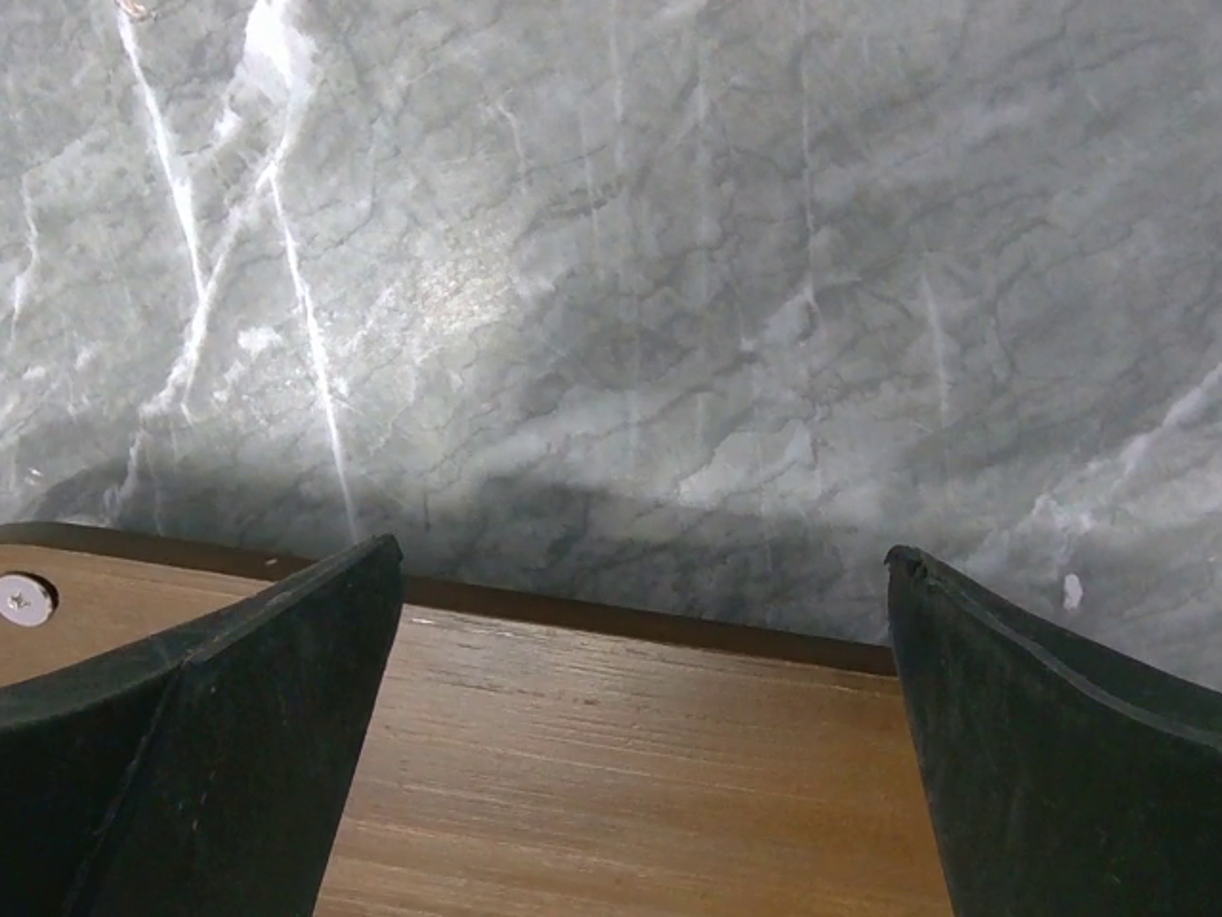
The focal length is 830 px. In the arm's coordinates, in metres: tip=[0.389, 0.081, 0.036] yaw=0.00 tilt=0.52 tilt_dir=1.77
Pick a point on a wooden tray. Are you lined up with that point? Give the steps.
Wooden tray: pixel (634, 763)
Where the gripper would land: (657, 500)
Offset right in the picture ≈ -0.001 m
Offset up in the picture ≈ -0.046 m
Picture right, in the arm's axes = (cos(yaw), sin(yaw)) = (cos(0.00), sin(0.00)) = (1.000, 0.000)
Picture up, in the arm's axes = (-sin(yaw), cos(yaw)) = (0.000, 1.000)
Move = offset right * picture right + offset up * picture up = -0.001 * (1.000, 0.000) + (-0.046) * (0.000, 1.000) = (-0.001, -0.046) m
Target = tip + move = (0.389, 0.081) + (-0.001, -0.046) = (0.388, 0.035) m
Distance to move = sqrt((-0.001)^2 + (-0.046)^2) = 0.046 m
Lined up (within 0.02 m)? 0.046 >= 0.02, so no
